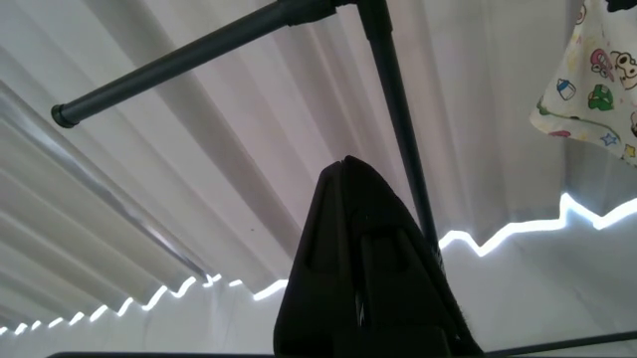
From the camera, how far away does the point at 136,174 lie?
92.2 centimetres

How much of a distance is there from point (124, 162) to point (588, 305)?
1429 millimetres

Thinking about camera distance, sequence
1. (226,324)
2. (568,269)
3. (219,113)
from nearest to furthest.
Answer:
(219,113)
(568,269)
(226,324)

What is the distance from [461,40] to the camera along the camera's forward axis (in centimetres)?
71.3

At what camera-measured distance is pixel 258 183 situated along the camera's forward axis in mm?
972

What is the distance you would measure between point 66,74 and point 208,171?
0.39m

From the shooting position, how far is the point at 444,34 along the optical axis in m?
0.70

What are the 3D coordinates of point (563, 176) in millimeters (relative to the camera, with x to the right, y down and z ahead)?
(791, -10, 1017)

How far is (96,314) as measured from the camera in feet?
5.49

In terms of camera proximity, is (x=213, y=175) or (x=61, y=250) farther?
(x=61, y=250)

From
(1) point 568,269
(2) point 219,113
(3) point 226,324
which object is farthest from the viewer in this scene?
(3) point 226,324

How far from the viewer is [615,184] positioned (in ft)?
3.34

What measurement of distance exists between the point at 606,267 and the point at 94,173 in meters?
1.60

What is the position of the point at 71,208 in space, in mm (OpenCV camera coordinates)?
(-859, 102, 1138)

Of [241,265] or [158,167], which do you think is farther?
[241,265]

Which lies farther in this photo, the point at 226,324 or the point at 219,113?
the point at 226,324

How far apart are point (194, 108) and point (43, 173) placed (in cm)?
60.1

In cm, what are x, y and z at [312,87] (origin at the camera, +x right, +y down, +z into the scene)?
(-0.6, -22.5, 78.7)

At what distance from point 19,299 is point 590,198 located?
2375mm

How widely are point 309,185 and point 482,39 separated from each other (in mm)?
582

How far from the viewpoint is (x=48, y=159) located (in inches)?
38.05

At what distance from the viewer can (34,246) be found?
125.3cm

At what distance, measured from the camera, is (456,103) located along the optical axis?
0.82 meters
